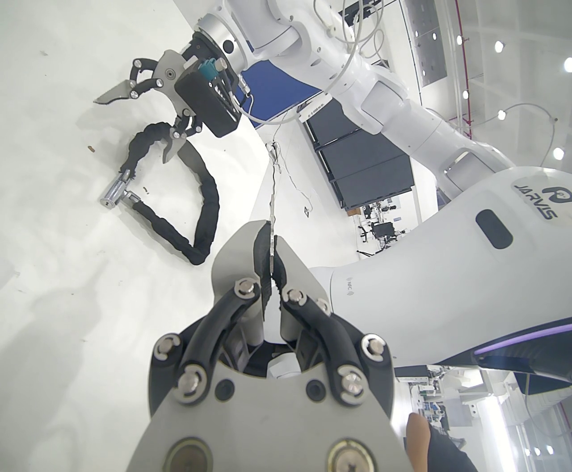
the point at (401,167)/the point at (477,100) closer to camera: The point at (401,167)
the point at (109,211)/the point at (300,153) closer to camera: The point at (109,211)
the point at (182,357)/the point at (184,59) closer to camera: The point at (182,357)
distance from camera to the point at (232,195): 19.9 inches
